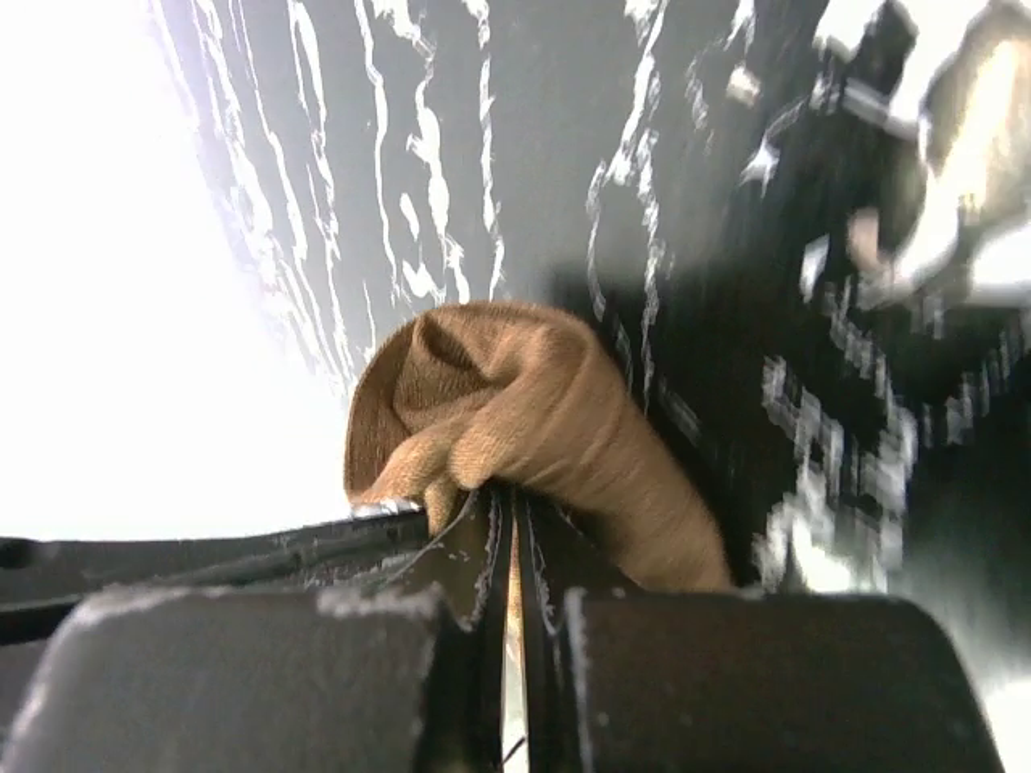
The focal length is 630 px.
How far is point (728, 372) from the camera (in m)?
0.108
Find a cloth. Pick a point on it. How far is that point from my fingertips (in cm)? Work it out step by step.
Where the fingertips would meet: pixel (514, 475), depth ≈ 14.9 cm
Cloth: pixel (442, 434), depth ≈ 11.7 cm
Forward = object depth - fingertip depth = 11.7 - 14.9 = -3.2 cm
Right of the fingertips ≈ -1.3 cm
Down from the fingertips ≈ -1.2 cm
Distance = sqrt(forward^2 + right^2 + down^2) = sqrt((-3.2)^2 + (-1.3)^2 + (-1.2)^2) = 3.7 cm
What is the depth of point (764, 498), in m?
0.112
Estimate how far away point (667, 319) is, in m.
0.114
